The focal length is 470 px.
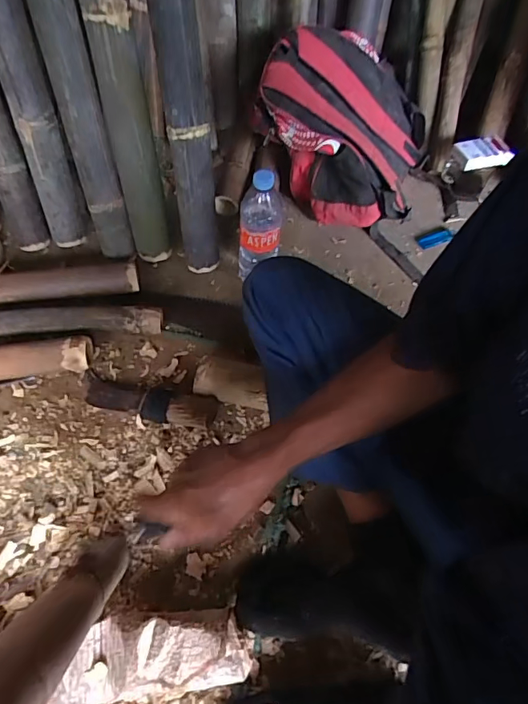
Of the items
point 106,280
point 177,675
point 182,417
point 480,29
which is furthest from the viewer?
point 480,29

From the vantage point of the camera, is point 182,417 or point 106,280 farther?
point 106,280

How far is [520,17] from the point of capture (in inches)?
35.07

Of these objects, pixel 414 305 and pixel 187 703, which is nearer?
pixel 414 305

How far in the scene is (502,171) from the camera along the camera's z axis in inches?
36.29

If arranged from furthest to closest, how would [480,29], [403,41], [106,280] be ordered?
1. [403,41]
2. [480,29]
3. [106,280]

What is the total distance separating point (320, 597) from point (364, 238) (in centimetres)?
65.6

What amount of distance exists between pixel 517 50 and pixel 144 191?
76.1 centimetres

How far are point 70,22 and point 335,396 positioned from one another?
2.048ft

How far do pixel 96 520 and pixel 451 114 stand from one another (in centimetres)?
100.0

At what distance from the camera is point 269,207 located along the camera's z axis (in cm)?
77.0

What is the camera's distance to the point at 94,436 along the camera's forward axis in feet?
2.340

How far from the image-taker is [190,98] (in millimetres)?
696

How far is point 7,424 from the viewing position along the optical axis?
71.0 centimetres

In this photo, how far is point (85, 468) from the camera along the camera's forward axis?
0.687 metres

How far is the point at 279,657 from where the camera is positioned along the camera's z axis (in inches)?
22.93

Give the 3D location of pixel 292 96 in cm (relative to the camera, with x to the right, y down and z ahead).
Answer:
(5.1, -45.4, 82.4)

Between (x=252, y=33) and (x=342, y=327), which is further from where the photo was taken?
(x=252, y=33)

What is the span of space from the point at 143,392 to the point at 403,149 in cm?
71.2

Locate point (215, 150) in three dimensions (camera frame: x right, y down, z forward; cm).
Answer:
(-10.9, -45.2, 104.0)

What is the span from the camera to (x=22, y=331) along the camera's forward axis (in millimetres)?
754

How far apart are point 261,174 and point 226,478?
449 mm

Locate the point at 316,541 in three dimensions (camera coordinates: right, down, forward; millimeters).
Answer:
(69, 253, 637)
